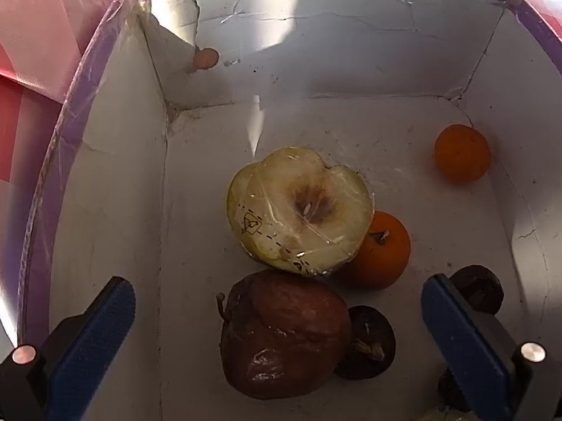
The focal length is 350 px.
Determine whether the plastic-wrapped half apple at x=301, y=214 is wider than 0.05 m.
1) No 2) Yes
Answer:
2) Yes
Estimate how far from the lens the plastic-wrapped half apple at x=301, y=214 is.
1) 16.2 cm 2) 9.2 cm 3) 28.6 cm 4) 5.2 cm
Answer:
1) 16.2 cm
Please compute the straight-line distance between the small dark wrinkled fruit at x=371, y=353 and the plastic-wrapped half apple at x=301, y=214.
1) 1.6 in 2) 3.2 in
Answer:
2) 3.2 in
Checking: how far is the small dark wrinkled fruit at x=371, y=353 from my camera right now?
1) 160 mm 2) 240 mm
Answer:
1) 160 mm
